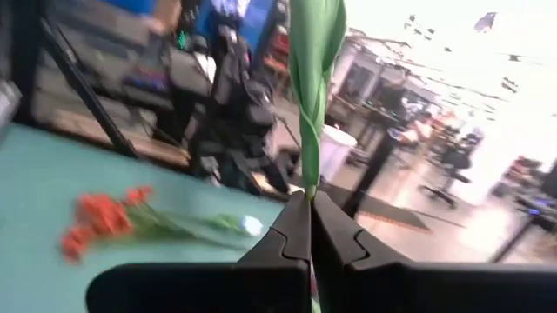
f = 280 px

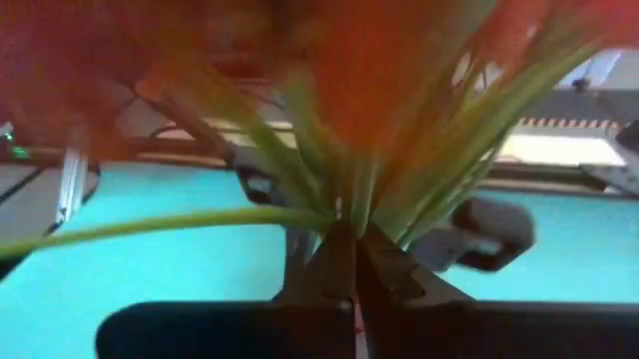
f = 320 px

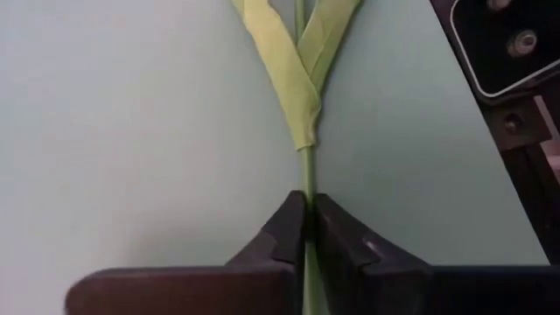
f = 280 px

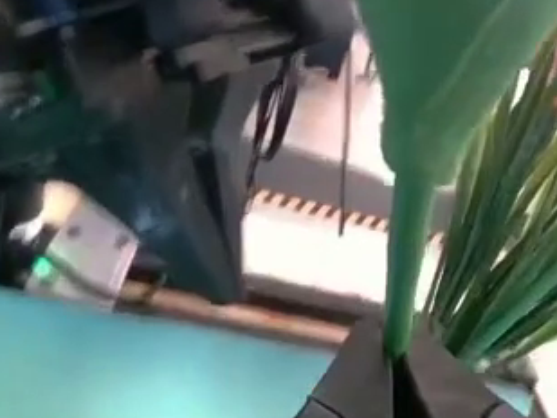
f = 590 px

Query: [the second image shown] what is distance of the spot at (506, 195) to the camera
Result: ~1.4 feet.
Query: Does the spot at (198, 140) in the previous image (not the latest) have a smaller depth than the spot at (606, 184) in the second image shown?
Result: Yes.
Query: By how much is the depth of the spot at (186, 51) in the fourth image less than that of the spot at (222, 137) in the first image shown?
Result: 1.2 feet.
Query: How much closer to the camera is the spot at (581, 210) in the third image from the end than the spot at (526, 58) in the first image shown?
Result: 10.0 feet.
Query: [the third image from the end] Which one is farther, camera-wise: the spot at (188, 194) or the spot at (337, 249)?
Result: The spot at (188, 194).
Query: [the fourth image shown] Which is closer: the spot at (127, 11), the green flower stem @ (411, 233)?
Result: The green flower stem @ (411, 233).
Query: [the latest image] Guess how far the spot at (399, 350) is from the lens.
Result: ~0.3 feet.
